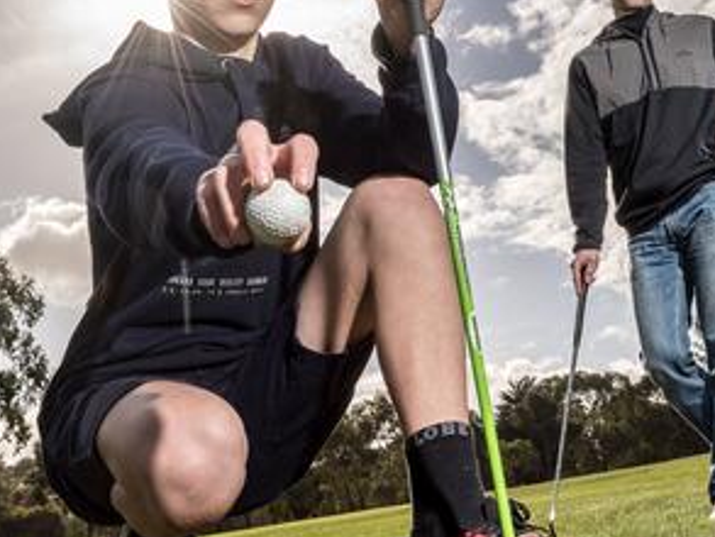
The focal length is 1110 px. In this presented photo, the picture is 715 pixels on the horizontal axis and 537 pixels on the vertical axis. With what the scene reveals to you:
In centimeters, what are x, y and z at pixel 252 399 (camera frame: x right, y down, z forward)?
(-24, 30, 258)

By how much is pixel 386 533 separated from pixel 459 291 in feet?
6.89

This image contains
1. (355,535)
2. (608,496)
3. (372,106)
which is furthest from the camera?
(608,496)

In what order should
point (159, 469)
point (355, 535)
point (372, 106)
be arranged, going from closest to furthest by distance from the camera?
point (159, 469) → point (372, 106) → point (355, 535)

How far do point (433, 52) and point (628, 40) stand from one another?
1413mm

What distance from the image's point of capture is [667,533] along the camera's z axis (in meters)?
3.48

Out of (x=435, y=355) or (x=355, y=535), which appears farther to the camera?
(x=355, y=535)

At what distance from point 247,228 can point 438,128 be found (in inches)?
26.1

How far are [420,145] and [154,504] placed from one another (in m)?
1.00

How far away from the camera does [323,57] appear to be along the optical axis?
281 cm

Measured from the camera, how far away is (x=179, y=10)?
9.14 feet

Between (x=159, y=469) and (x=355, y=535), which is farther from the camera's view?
(x=355, y=535)

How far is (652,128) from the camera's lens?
11.8 ft

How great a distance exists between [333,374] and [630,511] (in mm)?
2520

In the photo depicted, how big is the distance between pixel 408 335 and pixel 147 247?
2.02 ft

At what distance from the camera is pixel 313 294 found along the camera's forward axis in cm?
260

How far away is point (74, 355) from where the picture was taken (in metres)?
2.56

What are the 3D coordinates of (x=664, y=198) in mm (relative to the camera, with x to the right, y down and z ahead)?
(994, -226, 3557)

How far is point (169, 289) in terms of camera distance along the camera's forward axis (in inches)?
98.7

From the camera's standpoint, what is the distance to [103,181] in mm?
2202

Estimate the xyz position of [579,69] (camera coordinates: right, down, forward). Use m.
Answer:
(0.73, -0.65, 3.65)

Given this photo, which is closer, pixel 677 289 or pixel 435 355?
pixel 435 355

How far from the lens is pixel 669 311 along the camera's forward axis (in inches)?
143
